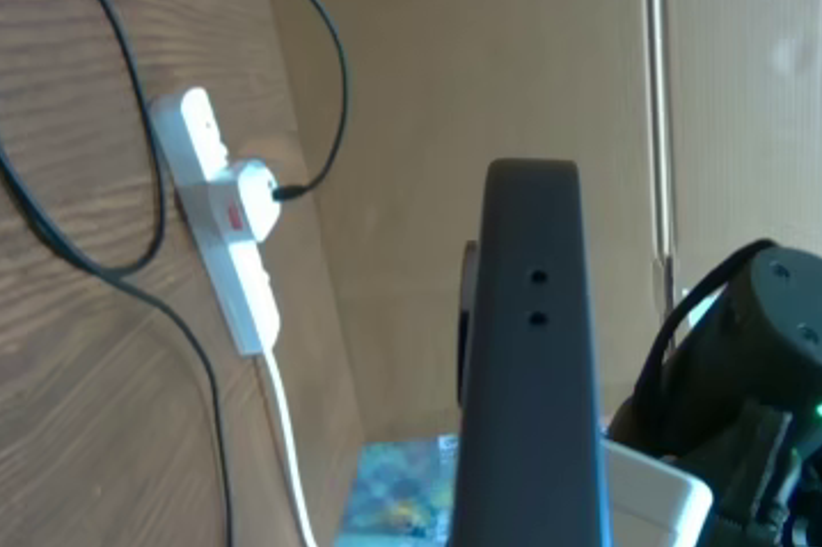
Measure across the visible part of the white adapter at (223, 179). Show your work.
Real size ≈ 19.9 cm
Edge pixels: (191, 89), (278, 330)
Size in the image = sqrt((278 - 191)^2 + (330 - 89)^2) = 256 px
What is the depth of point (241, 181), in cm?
52.5
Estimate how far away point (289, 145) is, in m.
0.85
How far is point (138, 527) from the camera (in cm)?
42.2
